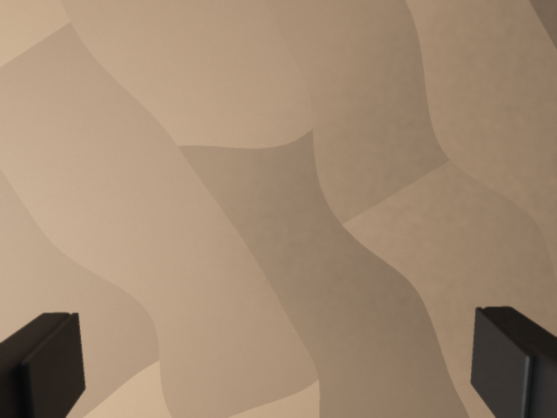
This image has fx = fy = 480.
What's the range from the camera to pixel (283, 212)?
~176 mm
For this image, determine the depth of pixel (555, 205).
~176 mm
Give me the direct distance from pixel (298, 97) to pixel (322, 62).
~15 mm
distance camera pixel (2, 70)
~164 mm
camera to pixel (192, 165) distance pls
~172 mm
